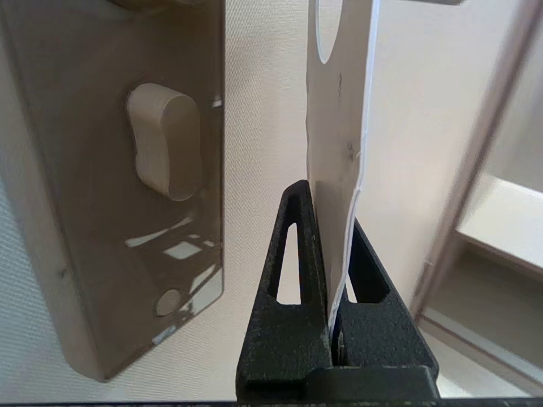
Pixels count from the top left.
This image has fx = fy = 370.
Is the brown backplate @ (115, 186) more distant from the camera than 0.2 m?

No

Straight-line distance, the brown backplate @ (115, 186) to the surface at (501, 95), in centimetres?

Roughly 97.7 cm.

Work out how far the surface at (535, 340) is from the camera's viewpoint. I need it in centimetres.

I'd estimate 115.6 cm.

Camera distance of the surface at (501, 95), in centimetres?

Roughly 85.1 cm.

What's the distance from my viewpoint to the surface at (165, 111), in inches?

It's roughly 4.1 in from the lens.

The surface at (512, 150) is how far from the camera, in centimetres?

Roughly 131.0 cm from the viewpoint.

